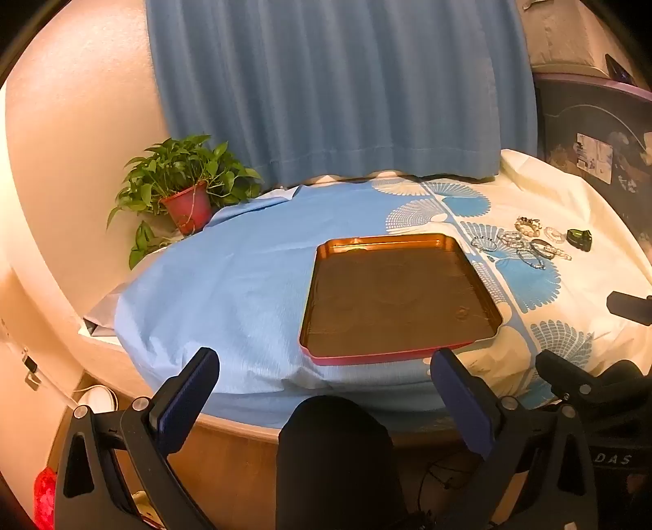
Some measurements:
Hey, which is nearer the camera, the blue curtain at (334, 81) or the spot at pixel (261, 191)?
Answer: blue curtain at (334, 81)
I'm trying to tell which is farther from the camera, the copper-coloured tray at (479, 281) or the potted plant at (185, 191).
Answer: potted plant
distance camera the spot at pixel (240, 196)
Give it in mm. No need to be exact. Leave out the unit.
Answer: 733
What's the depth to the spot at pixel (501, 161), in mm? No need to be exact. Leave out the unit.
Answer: 621
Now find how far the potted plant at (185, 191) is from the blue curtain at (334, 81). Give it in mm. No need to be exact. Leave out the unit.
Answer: 528
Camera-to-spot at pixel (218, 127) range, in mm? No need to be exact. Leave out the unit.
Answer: 667
